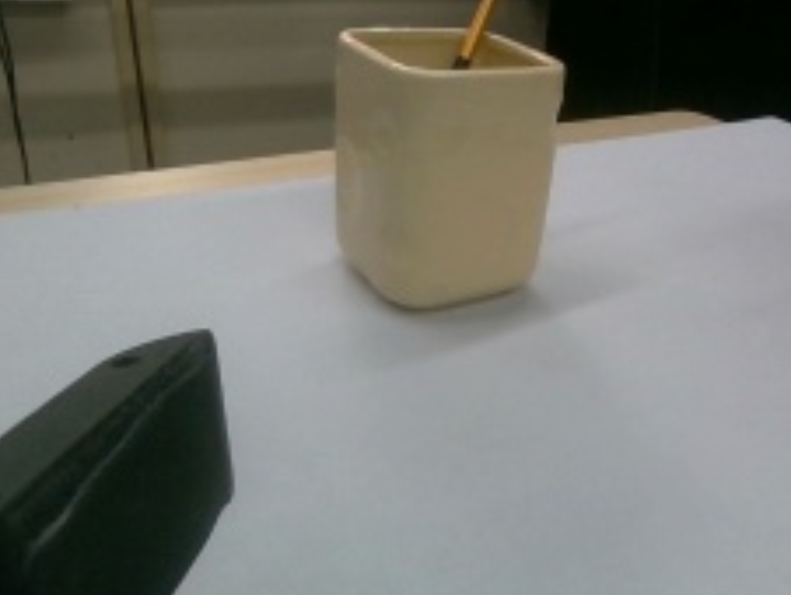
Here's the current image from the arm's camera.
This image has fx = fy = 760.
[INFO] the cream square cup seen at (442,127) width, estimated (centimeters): 9.5
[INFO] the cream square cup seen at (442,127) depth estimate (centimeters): 29.4
